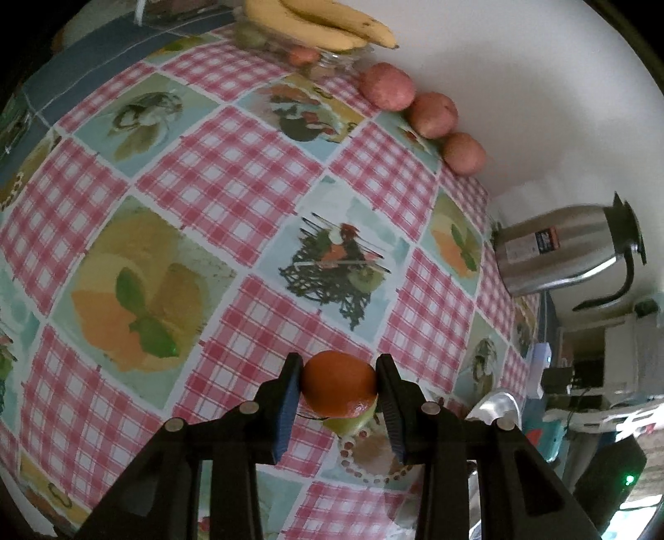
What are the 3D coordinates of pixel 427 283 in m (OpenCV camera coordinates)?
(0.098, -0.009, 0.265)

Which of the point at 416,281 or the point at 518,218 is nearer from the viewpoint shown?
the point at 416,281

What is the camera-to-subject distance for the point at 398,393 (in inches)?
3.41

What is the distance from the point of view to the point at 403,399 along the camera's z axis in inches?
3.25

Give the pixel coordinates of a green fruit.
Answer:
[352,422]

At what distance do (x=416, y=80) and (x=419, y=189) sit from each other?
209 millimetres

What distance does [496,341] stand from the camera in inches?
12.75

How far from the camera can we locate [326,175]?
0.741ft

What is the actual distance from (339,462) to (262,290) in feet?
0.520

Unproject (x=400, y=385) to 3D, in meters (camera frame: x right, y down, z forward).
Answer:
(0.025, 0.036, 0.092)

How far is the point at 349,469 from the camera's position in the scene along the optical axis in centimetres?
18.7

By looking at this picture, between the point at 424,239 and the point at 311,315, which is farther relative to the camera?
the point at 424,239

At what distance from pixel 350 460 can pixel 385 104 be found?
0.417 meters

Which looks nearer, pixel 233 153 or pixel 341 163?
pixel 233 153

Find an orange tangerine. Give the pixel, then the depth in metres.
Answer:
[338,384], 0.103 metres

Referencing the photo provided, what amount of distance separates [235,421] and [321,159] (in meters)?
0.233

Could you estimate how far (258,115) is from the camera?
200 millimetres

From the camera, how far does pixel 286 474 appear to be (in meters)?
0.162

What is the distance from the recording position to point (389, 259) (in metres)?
0.244
